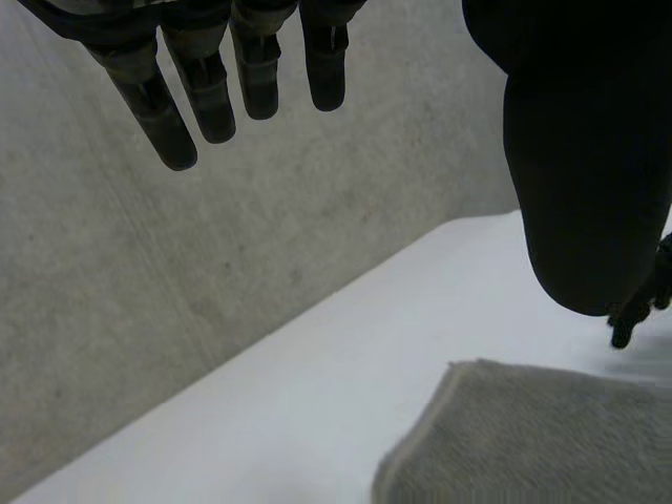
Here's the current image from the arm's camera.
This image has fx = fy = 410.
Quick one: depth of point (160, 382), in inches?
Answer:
26.5 inches
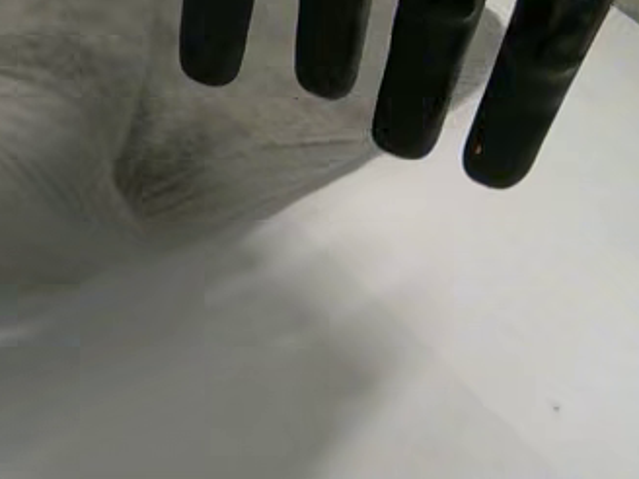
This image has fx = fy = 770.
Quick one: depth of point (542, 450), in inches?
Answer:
8.8 inches
